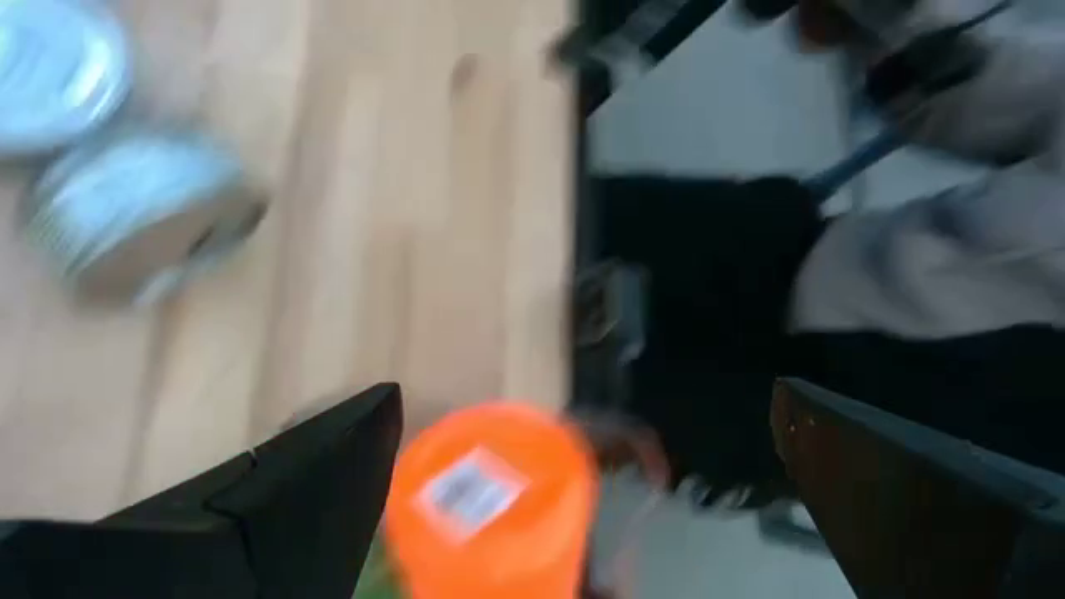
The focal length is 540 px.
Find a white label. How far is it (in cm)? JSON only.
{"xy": [475, 490], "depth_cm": 23.8}
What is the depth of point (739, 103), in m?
1.38
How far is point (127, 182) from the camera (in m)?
0.21
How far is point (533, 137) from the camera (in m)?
0.39
